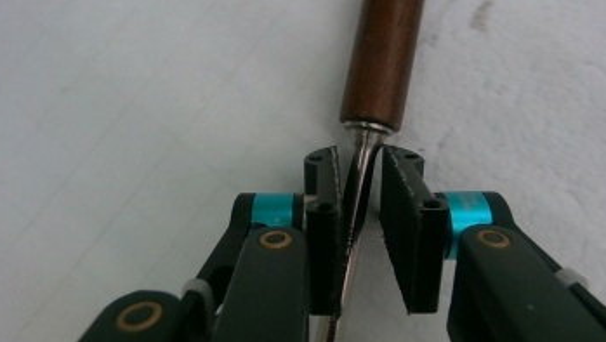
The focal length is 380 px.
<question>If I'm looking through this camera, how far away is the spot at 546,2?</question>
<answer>4.2 in</answer>
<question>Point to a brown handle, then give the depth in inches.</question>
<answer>384,39, 3.5 in</answer>
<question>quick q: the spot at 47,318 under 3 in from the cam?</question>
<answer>no</answer>
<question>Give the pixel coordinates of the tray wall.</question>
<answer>I can't tell, because I don't see any tray wall.</answer>
